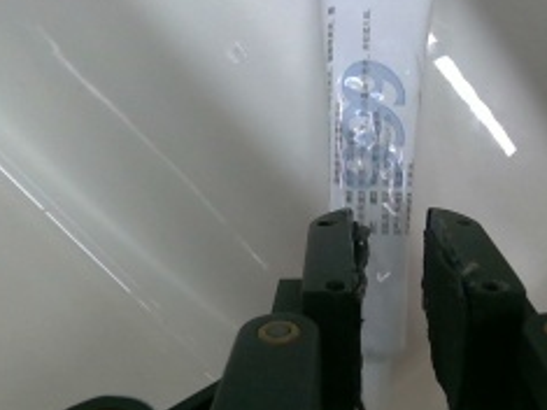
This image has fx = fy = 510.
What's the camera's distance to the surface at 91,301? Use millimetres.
165 mm.
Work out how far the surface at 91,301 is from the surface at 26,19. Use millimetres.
83 mm.
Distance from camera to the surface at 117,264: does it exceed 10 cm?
Yep.
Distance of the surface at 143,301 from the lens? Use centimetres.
16.5 cm.
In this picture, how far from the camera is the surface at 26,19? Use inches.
6.0 in.
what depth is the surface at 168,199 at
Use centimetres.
15.7 cm.
